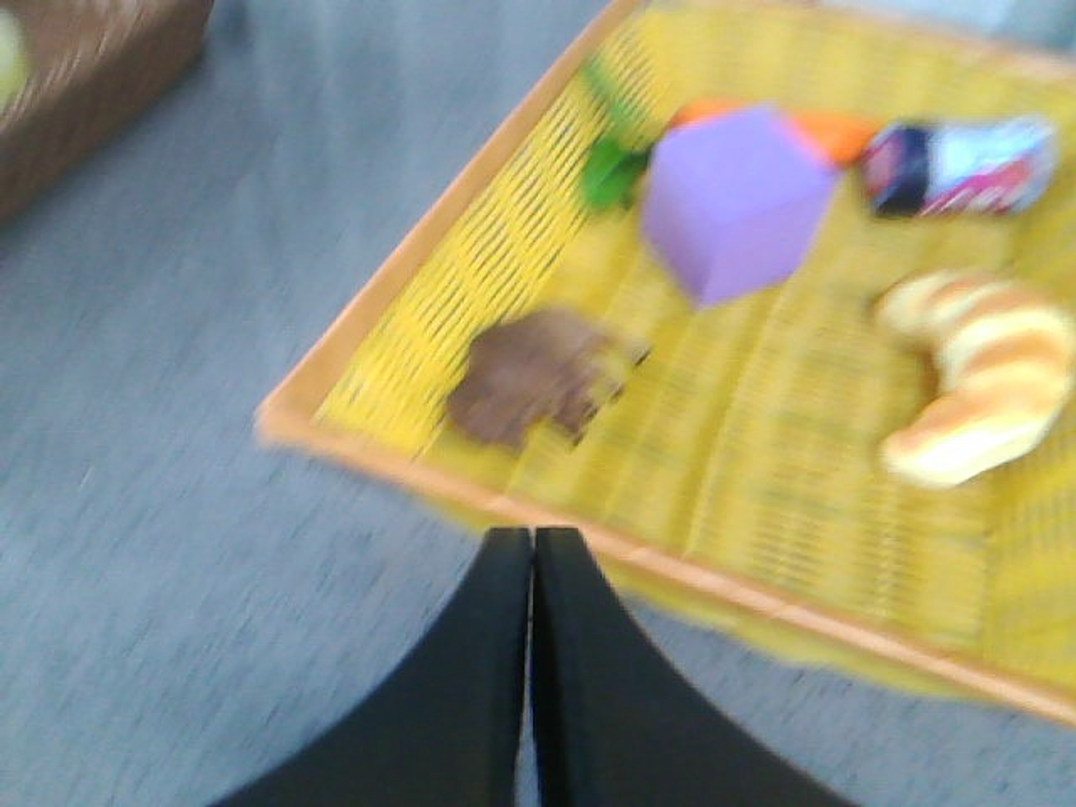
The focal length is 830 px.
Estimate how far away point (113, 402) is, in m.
0.357
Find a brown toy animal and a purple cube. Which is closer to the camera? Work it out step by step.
Brown toy animal: at (535, 370), depth ~ 33.1 cm
Purple cube: at (742, 189), depth ~ 37.2 cm
Comparison: 33.1 < 37.2
Closer: brown toy animal
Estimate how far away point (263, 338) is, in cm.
38.4
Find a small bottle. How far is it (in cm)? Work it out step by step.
Location: (925, 168)
Endpoints: (957, 123), (962, 210)
Span in pixels = sqrt((962 - 957)**2 + (210 - 123)**2) = 87 px
Real span ~ 4.4 cm
Distance from the camera = focal length * real span / span in pixels = 830 * 4.4 / 87 = 42.0 cm
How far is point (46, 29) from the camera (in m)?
0.486
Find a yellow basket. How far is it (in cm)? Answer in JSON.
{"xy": [730, 500], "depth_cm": 32.5}
